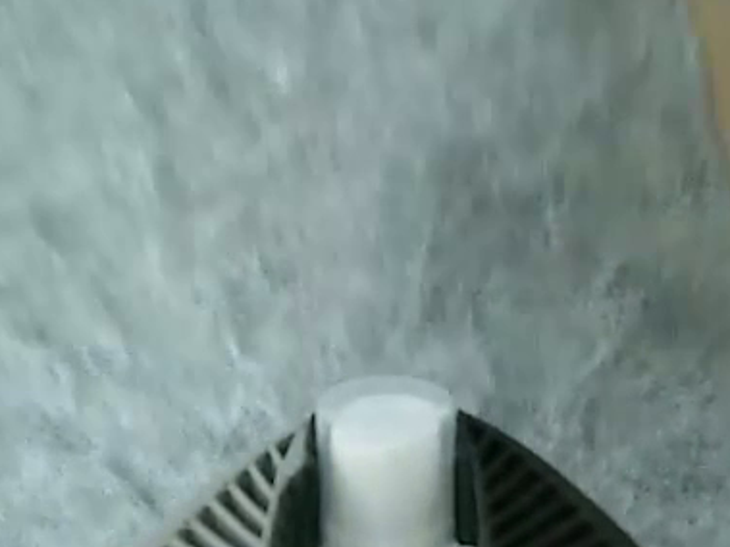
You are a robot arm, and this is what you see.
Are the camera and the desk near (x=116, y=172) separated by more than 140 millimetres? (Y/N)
Y

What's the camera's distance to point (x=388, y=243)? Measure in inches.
8.0 inches

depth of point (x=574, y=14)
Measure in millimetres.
201 millimetres

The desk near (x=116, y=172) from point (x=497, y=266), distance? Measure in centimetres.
9.1 centimetres

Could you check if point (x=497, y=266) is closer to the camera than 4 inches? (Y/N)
N

